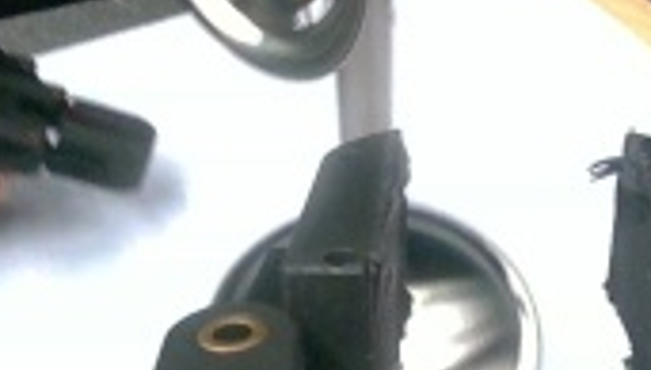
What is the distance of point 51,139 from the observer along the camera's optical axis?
0.387 meters

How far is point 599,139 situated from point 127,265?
256 millimetres

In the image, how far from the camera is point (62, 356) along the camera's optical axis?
1.225ft

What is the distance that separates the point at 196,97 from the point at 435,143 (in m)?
0.142

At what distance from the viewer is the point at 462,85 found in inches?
19.07

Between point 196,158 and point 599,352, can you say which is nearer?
point 599,352

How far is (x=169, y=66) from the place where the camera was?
51.0 centimetres

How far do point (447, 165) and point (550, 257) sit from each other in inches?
3.09

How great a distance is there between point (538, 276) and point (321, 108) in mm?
162

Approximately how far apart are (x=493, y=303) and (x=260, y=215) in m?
0.126

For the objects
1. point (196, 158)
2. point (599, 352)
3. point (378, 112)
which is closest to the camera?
point (378, 112)

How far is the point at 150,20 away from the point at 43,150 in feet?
3.739

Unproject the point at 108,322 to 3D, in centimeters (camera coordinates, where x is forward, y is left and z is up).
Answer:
(38.4, 9.5, -6.1)

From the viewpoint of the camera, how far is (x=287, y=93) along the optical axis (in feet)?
1.602

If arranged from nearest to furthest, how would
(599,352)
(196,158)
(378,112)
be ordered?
(378,112) < (599,352) < (196,158)

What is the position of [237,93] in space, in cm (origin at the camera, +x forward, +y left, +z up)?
(49.0, 4.9, 5.3)

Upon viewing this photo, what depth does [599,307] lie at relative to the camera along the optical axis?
37.2 centimetres

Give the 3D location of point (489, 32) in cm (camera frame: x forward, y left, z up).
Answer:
(52.1, -10.5, 9.8)

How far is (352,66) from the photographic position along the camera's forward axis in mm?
260

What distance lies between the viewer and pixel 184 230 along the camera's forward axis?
0.418 metres

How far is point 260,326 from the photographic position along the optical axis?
0.237 feet

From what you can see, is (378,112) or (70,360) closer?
(378,112)

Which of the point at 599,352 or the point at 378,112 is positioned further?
the point at 599,352
